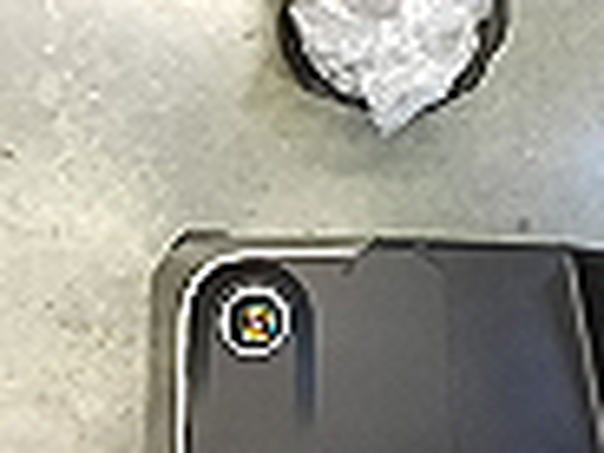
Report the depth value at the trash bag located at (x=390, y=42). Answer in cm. approx. 63 cm
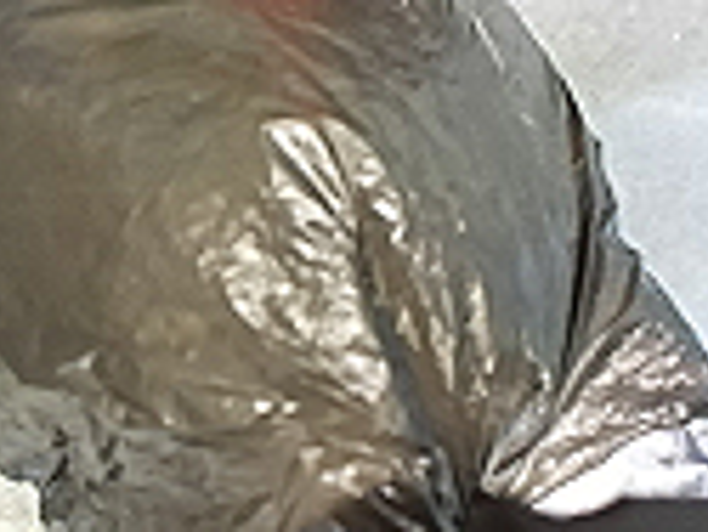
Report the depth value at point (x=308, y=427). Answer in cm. approx. 12 cm
